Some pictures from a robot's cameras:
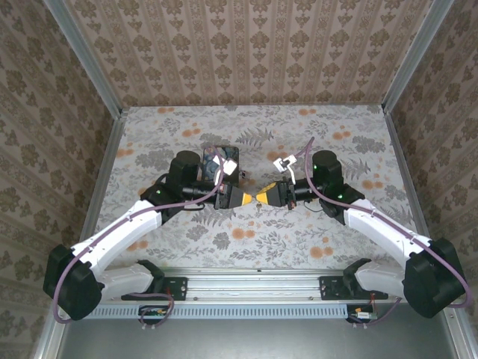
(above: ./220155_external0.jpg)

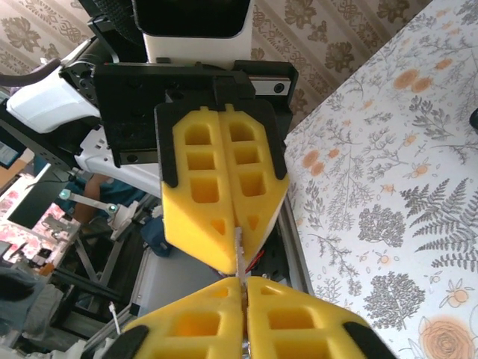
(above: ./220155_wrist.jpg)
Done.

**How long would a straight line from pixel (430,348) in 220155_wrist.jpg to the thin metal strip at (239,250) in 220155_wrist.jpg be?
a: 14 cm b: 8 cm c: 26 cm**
c

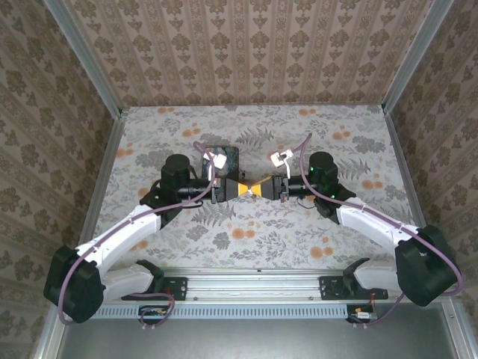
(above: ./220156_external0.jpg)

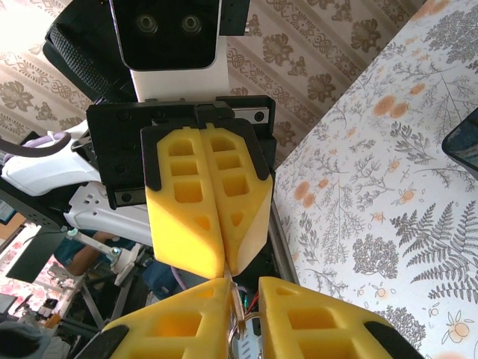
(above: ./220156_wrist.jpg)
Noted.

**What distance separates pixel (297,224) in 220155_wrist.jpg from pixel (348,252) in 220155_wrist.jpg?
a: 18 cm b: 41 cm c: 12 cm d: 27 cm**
c

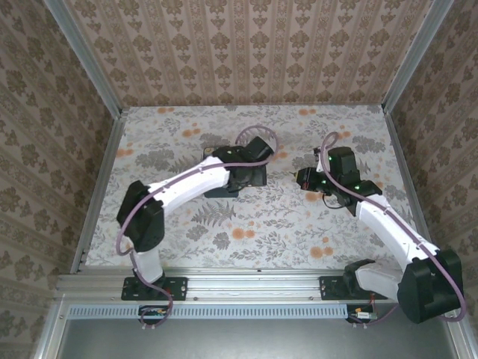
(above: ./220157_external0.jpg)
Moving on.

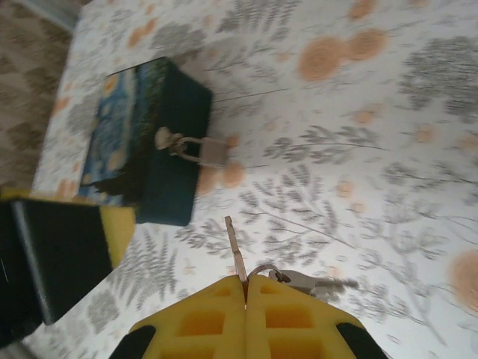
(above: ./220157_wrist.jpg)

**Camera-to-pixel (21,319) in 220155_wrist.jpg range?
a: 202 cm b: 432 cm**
a

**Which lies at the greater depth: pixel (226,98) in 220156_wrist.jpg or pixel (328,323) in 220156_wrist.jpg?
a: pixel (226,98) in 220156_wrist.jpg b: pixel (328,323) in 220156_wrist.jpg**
a

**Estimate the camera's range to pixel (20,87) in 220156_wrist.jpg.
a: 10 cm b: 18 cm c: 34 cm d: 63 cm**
d

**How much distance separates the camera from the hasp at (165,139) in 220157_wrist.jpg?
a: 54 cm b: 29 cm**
b

